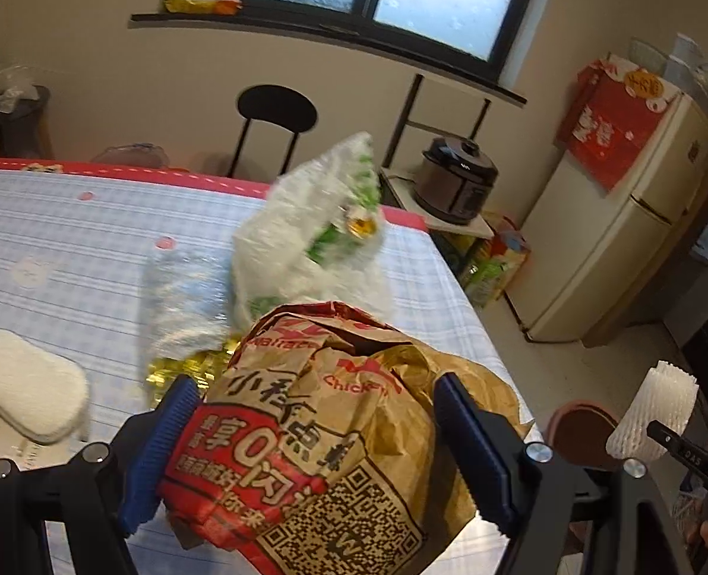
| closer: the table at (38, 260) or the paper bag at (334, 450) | The paper bag |
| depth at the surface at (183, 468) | 73 millimetres |
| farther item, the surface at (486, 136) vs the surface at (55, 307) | The surface at (486, 136) |
